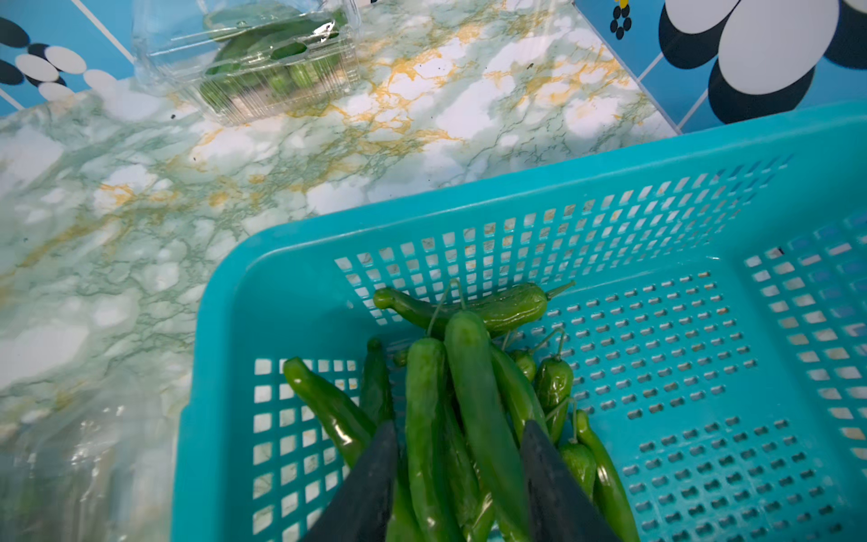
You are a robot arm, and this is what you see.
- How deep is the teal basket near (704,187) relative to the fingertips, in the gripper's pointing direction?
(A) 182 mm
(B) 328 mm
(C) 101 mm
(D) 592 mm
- (C) 101 mm
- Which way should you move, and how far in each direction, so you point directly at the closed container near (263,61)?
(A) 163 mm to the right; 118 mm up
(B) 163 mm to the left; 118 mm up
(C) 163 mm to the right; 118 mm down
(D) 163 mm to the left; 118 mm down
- (B) 163 mm to the left; 118 mm up
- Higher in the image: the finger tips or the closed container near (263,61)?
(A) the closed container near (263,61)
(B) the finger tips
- (A) the closed container near (263,61)
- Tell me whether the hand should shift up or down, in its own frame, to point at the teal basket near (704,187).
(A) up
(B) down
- (A) up
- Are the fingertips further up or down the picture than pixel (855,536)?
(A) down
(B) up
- (B) up
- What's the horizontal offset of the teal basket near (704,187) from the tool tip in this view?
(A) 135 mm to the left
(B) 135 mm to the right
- (B) 135 mm to the right
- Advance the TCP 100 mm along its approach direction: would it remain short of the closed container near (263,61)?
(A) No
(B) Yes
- (B) Yes
